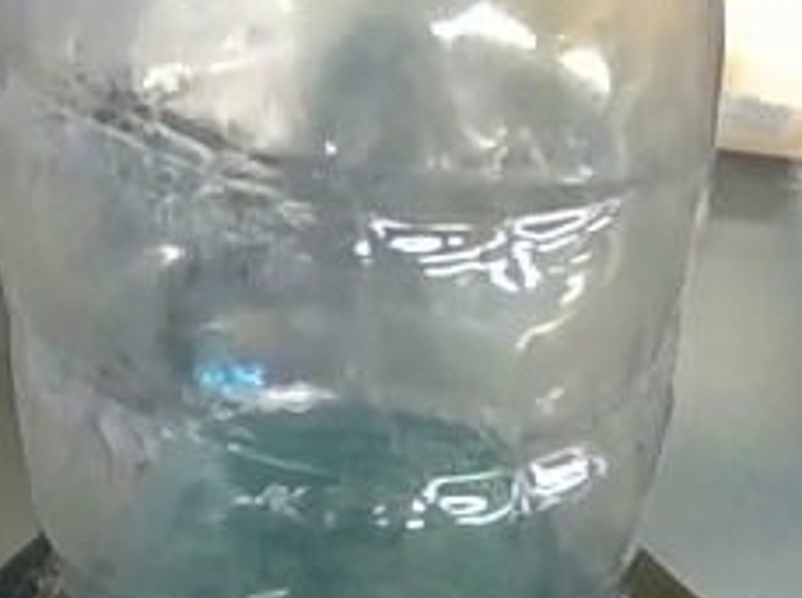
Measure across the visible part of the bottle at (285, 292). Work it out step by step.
True size ≈ 4.6 cm
Edges: (8, 292), (677, 292)
Size in pixels = 677 - 8 = 669 px
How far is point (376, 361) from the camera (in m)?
0.085
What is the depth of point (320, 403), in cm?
8.5
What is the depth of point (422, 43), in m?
0.080
